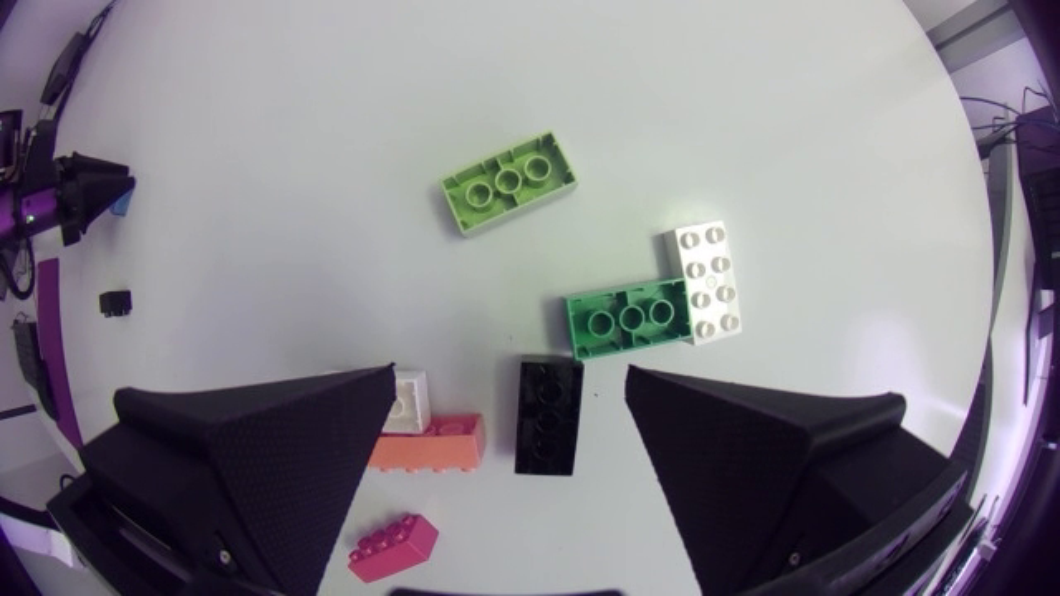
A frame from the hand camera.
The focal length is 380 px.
range the green long brick located at 524,176 to the magenta long plastic brick located at 395,547 (cm) ... 22.8
the magenta long plastic brick located at 395,547 camera distance (cm) ... 17.6
